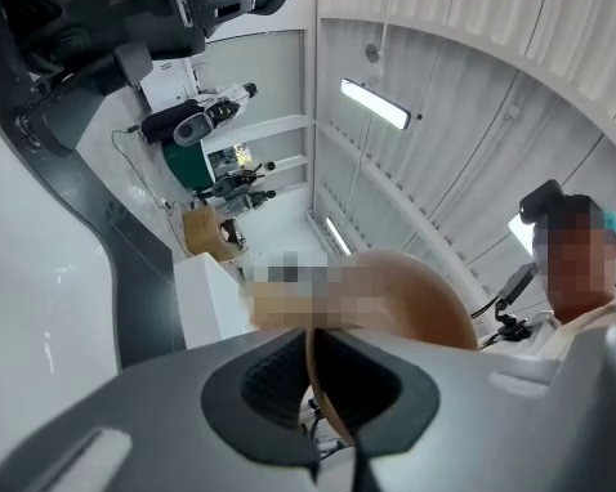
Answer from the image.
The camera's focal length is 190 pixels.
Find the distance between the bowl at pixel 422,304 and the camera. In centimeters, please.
13.5 cm
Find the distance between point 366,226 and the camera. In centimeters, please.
367.2 cm
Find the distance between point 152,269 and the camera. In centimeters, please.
34.8 cm
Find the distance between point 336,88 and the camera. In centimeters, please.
255.3 cm
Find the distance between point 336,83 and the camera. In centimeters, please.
249.1 cm
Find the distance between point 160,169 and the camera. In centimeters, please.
211.5 cm
